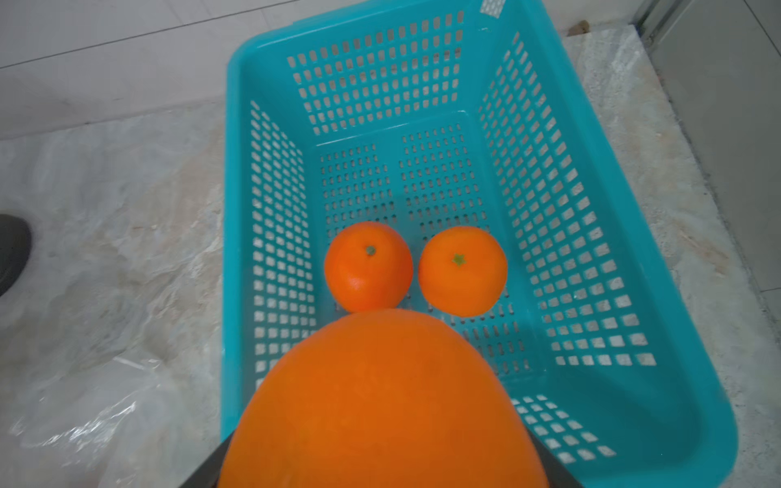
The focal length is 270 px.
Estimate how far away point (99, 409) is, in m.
0.29
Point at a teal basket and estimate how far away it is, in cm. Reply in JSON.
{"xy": [410, 114], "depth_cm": 32.3}
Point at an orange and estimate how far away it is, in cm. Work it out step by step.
Position in the image: (462, 268)
Edges: (450, 313), (475, 227)
Size in pixels = sqrt((475 - 450)^2 + (313 - 227)^2) = 90 px
Actual size: about 7.0 cm
Distance = focal length * actual size / size in pixels = 270 * 7.0 / 90 = 21.0 cm
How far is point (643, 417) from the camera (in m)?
0.15
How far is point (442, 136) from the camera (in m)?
0.32
